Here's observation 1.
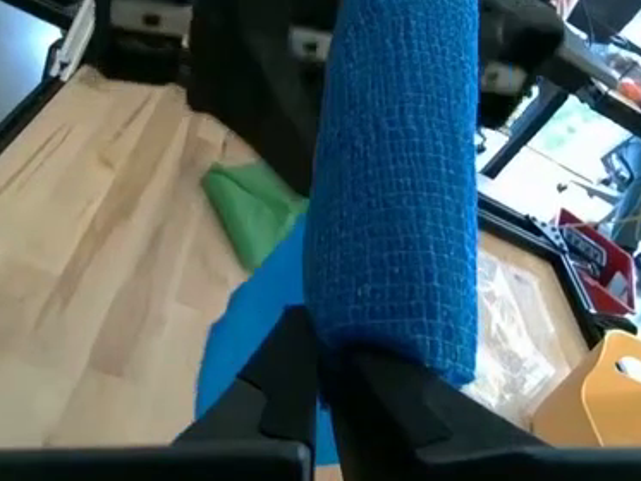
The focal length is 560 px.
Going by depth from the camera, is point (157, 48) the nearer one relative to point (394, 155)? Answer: no
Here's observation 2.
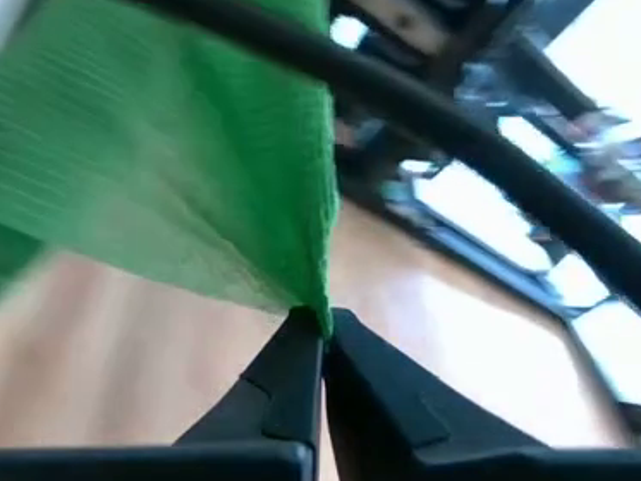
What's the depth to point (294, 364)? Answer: 79 mm
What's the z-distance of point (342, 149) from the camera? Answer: 608 mm
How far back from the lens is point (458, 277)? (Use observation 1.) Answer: 92 mm
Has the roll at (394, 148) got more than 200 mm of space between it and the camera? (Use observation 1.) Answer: no
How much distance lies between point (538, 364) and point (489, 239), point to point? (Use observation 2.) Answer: 182 mm
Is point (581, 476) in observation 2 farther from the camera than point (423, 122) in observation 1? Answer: no
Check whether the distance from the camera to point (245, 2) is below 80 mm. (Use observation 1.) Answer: no
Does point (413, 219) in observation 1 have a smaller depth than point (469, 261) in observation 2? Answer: yes
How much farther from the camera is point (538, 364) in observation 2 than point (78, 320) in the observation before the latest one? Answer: 206 mm
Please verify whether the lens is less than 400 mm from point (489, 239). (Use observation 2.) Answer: no
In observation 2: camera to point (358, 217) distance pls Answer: 577 mm
